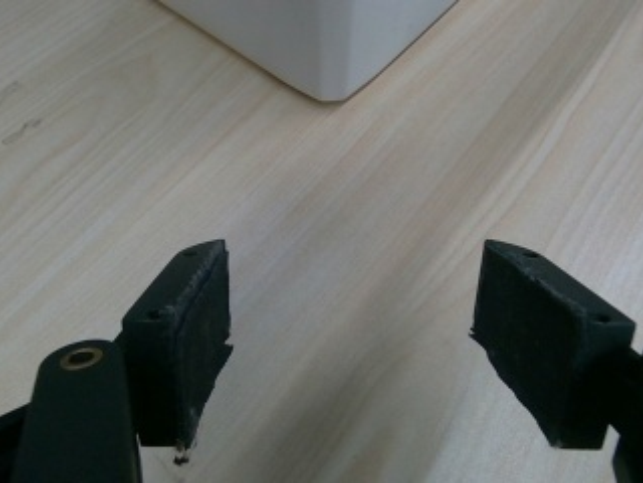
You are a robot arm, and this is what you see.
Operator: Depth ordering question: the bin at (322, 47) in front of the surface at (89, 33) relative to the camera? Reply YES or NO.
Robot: YES.
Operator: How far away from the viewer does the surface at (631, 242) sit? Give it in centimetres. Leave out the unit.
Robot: 16.5
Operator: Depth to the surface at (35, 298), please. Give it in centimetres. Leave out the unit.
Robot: 15.8
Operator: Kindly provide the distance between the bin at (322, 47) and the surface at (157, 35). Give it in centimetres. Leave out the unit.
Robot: 10.2
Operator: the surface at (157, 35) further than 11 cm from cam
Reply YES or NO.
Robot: YES.
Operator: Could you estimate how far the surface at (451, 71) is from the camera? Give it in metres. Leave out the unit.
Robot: 0.200
